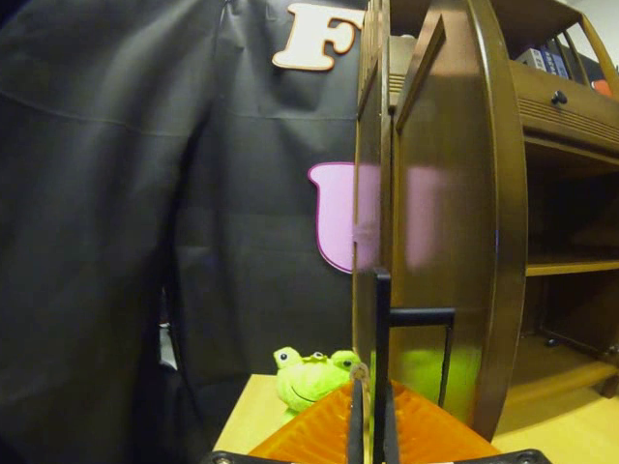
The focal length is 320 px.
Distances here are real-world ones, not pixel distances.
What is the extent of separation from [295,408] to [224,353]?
0.28 metres

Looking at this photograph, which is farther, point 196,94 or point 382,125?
point 196,94

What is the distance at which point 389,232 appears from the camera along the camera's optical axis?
12.09 inches

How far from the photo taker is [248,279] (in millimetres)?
625

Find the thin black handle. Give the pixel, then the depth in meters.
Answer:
(383, 344), 0.116 meters

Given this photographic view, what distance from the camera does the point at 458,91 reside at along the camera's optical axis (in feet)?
0.41

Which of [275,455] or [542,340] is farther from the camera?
[542,340]

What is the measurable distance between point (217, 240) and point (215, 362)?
274 millimetres

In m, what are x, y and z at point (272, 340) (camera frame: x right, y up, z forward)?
(-0.088, -0.261, 0.624)

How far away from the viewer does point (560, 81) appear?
1.006ft

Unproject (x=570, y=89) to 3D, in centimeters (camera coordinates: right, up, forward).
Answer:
(38.7, 26.7, 30.4)

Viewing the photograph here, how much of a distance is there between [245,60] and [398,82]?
0.54 m

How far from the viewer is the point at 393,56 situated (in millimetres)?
331

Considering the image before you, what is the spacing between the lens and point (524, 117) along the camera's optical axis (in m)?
0.31

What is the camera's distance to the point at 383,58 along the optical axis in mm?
326

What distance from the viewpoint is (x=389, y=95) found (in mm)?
319

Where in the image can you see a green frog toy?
[310, 376]

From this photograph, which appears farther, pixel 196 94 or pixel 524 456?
pixel 196 94

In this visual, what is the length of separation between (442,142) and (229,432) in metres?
0.52
